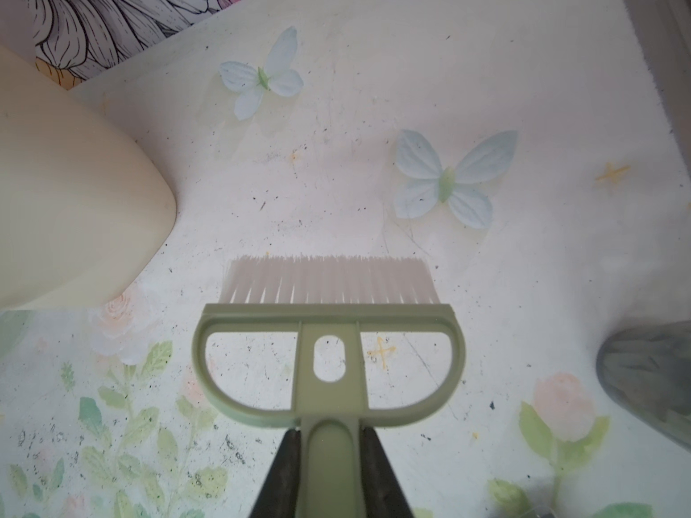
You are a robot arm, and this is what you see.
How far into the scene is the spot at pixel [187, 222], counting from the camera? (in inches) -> 13.6
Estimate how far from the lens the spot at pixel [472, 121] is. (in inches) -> 11.3
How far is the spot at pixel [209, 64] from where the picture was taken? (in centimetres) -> 37.8
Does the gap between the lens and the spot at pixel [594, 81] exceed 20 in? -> No
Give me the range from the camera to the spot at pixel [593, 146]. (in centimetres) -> 26.0
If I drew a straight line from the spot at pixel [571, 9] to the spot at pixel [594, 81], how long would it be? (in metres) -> 0.068
